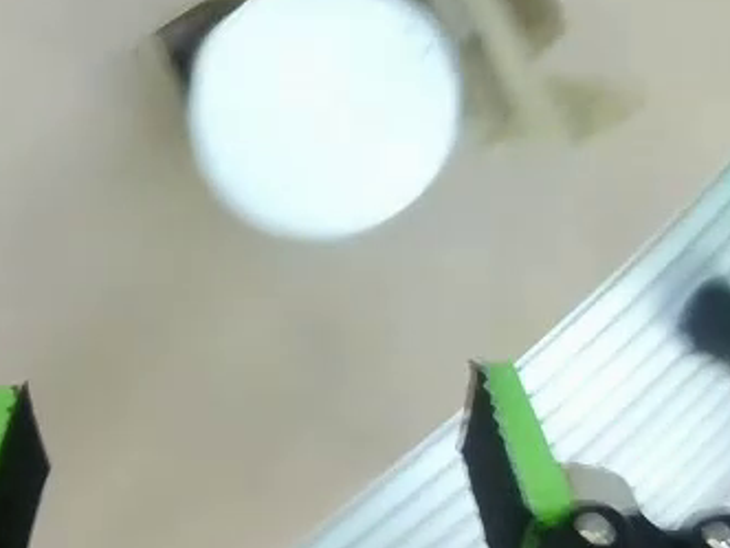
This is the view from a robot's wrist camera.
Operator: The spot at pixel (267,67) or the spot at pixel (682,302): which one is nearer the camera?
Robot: Closer: the spot at pixel (267,67)
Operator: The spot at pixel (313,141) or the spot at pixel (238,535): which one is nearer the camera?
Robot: Closer: the spot at pixel (313,141)
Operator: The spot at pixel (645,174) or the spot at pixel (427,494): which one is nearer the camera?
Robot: Closer: the spot at pixel (645,174)
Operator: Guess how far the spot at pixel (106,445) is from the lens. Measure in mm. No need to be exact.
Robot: It's 452 mm away.
